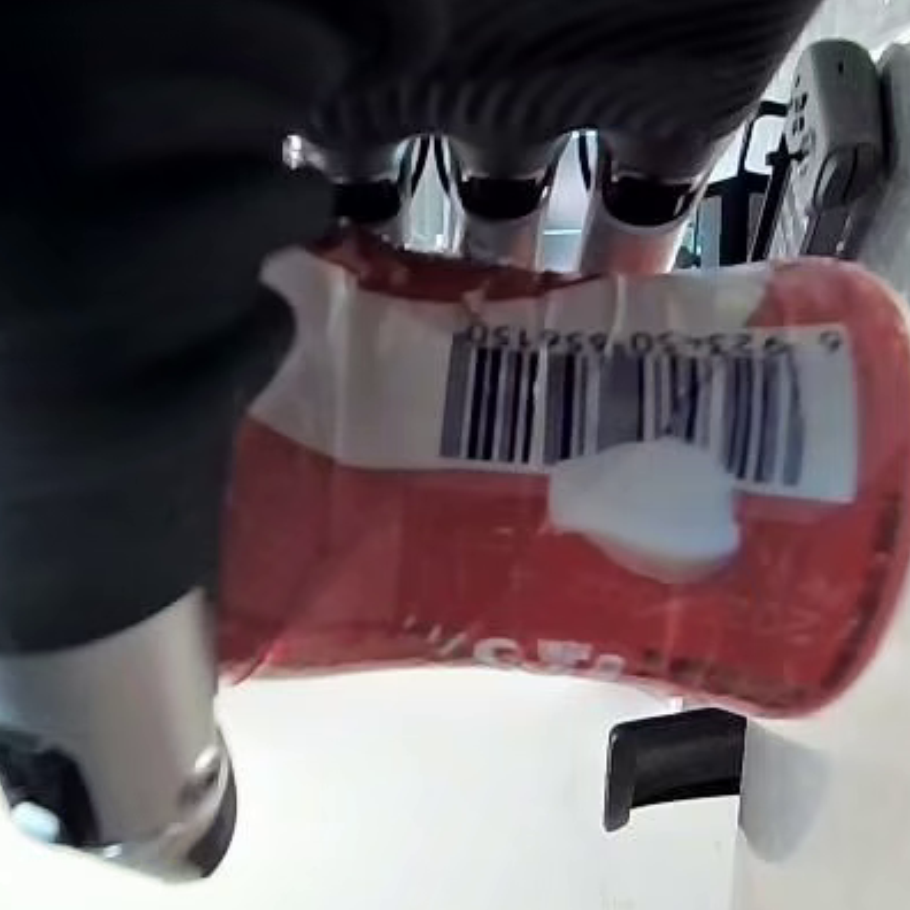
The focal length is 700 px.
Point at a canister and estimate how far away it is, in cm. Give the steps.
Location: (610, 525)
Edge pixels: (564, 673), (593, 276)
Size in pixels = sqrt((593 - 564)**2 + (673 - 276)**2) = 398 px
True size ~ 5.2 cm
Distance = focal length * true size / size in pixels = 700 * 5.2 / 398 = 9.1 cm
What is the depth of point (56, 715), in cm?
6.9
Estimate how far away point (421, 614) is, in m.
0.09
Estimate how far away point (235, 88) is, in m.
0.05
